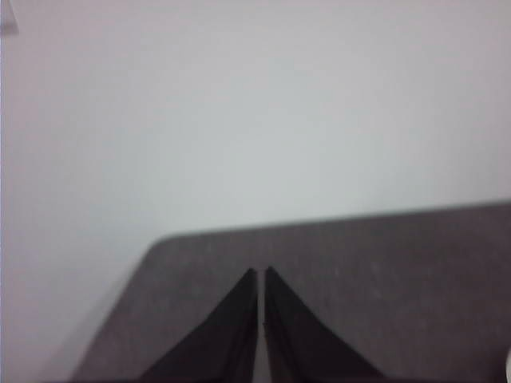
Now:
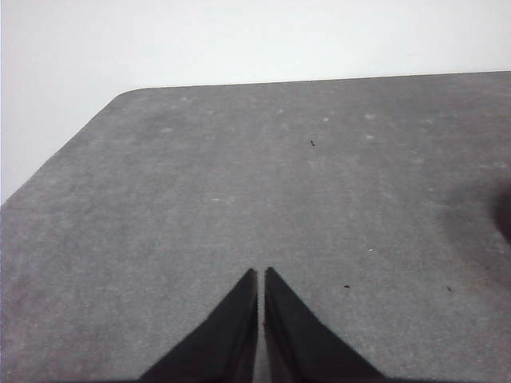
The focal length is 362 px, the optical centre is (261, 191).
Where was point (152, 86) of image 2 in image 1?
[180, 235]
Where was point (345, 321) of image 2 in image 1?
out of view
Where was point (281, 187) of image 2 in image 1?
hidden
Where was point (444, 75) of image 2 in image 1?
[438, 208]
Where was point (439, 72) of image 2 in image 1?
[434, 205]
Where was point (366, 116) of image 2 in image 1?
[372, 266]
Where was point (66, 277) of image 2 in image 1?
out of view
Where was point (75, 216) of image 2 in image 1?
out of view
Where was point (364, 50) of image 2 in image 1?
[364, 193]
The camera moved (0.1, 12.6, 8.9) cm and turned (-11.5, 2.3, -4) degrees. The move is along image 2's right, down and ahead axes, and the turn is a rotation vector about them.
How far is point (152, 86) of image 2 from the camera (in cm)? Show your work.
Same point in image 1: (180, 235)
Lens distortion: small
Corrected for the turn = (180, 235) rotated by (11.5, -2.3, 4) degrees = (164, 156)
Shift in y = 156 - 86 = 70 px
Pixels from centre = 156 - 191 = -35 px
Depth = (focal length · move down - pixels from centre · move ahead) / shift = (362 · 12.6 - (-35) · 8.9) / 70 = (4561.2 - (-311.5)) / 70 = 4872.7 / 70 = 69.6 cm
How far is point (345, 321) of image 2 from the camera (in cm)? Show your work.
Same point in image 1: out of view, so can't triangulate
Depth by eye ≈ 24.4 cm
